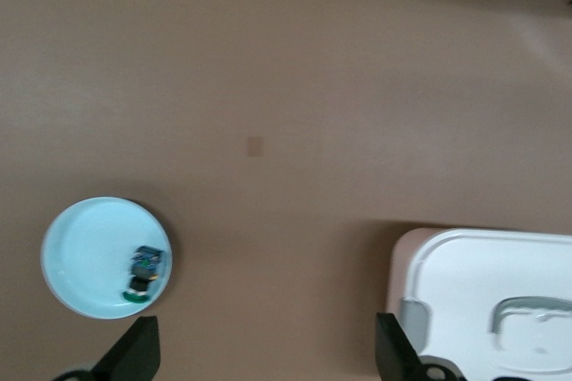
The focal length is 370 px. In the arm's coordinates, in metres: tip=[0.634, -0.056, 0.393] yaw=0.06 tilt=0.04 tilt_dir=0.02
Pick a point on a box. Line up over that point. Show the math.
Box: pixel (478, 292)
Spot straight below the gripper: (275, 200)
Error right in the picture ≈ 0.237 m
Error up in the picture ≈ -0.092 m
Picture right, in the arm's axes = (cos(yaw), sin(yaw)) = (cos(0.06), sin(0.06)) = (0.998, 0.060)
Picture up, in the arm's axes = (-sin(yaw), cos(yaw)) = (-0.060, 0.998)
Move = error right × picture right + error up × picture up = 0.237 × (0.998, 0.060) + (-0.092) × (-0.060, 0.998) = (0.242, -0.078) m
Goal = tip + move = (0.634, -0.056) + (0.242, -0.078) = (0.876, -0.134) m
Distance to move = √(0.242² + (-0.078)²) = 0.254 m
Already lined up (within 0.02 m)? 0.254 ≥ 0.02, so no
